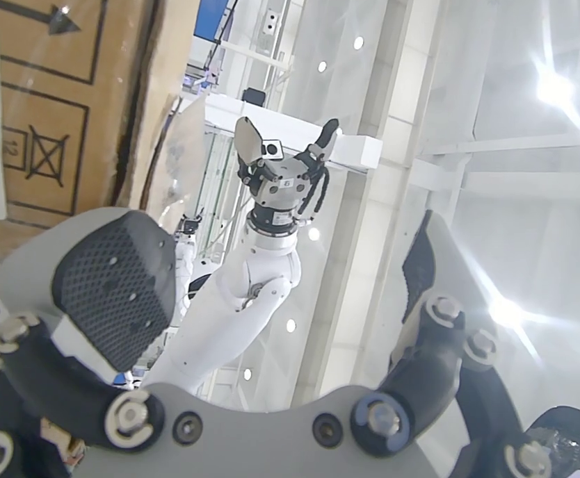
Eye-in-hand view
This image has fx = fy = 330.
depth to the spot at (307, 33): 5.92 m
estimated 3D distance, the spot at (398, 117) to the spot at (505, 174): 1.71 m
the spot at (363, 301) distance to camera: 5.88 m
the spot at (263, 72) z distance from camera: 6.05 m
